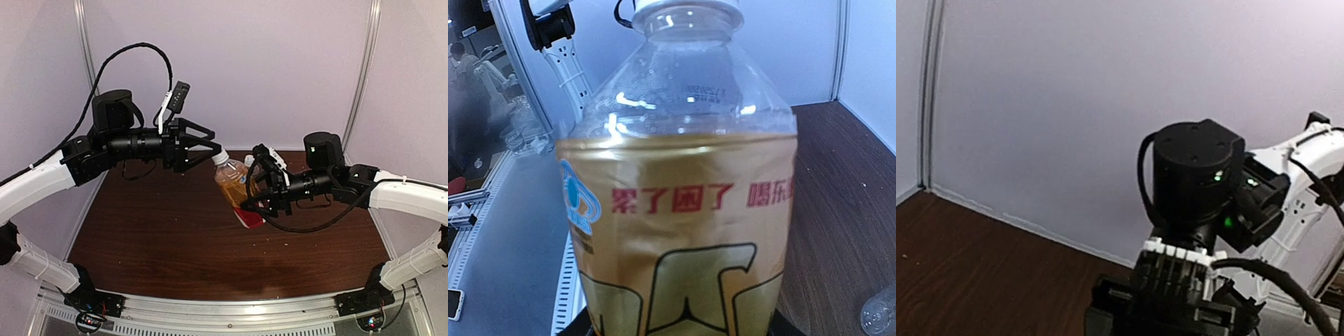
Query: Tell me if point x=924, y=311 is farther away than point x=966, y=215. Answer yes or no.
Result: no
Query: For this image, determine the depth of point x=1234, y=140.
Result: 0.255 m
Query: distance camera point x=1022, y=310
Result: 0.580 m
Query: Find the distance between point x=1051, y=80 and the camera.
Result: 0.722 m
